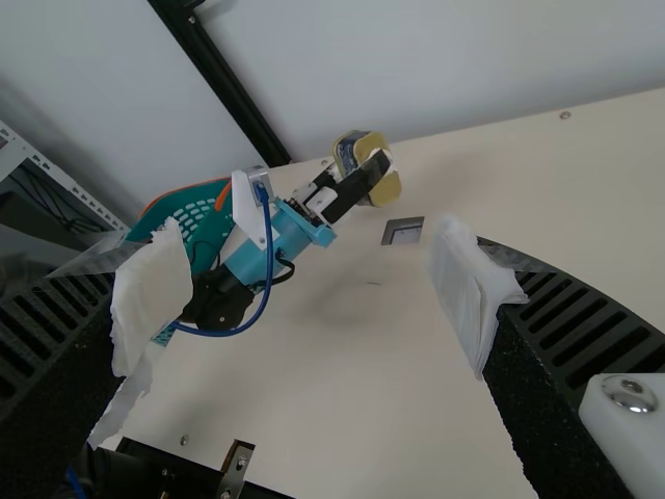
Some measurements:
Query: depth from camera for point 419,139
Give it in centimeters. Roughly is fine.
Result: 75 cm
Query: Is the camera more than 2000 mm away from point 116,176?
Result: no
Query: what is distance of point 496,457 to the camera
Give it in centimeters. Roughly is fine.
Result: 38 cm
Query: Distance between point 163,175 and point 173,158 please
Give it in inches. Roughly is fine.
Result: 4 in
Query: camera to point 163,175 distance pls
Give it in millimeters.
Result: 1197 mm
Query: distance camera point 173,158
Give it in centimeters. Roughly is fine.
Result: 112 cm
